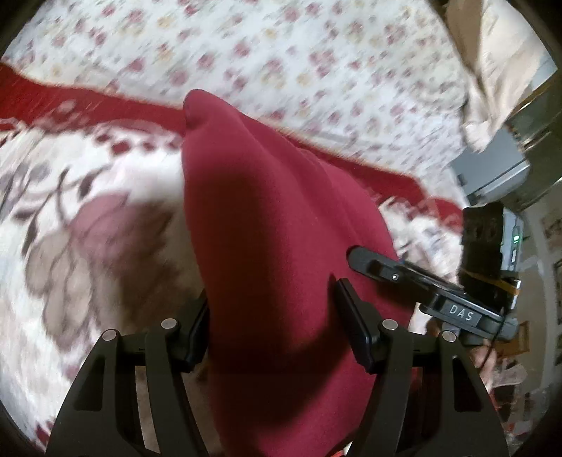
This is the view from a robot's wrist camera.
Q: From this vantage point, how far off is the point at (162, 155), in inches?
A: Maybe 7.8 in.
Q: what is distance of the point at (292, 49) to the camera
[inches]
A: Around 10.6 in.
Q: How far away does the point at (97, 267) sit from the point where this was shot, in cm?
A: The depth is 11.4 cm.
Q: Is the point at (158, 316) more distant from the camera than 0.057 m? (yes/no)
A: yes
